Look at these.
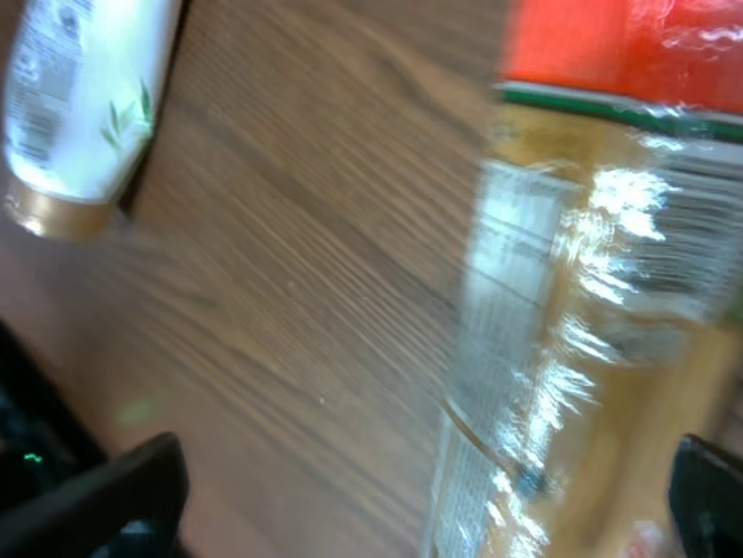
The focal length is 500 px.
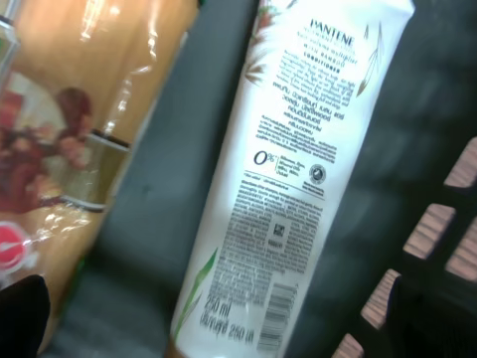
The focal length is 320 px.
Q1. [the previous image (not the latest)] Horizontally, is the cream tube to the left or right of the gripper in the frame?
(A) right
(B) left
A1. B

